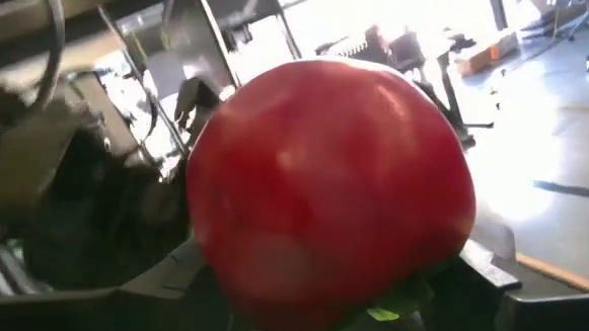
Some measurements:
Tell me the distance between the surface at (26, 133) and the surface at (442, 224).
16.9 centimeters
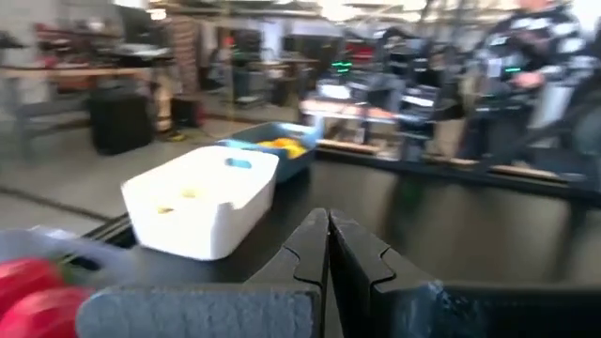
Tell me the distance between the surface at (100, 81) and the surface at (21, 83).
77.4 centimeters
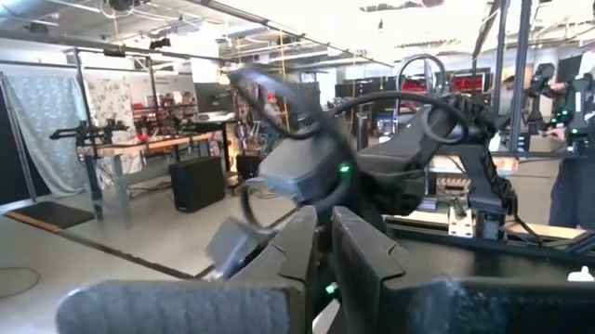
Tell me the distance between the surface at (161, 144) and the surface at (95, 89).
146.1 centimeters
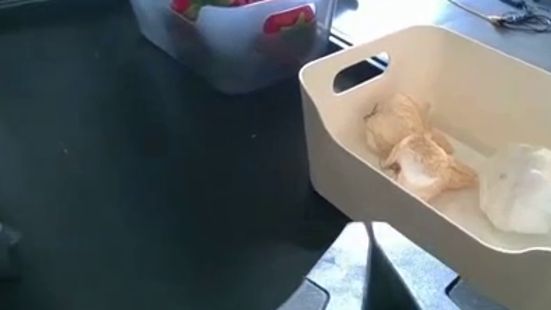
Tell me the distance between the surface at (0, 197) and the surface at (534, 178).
33.3 centimeters
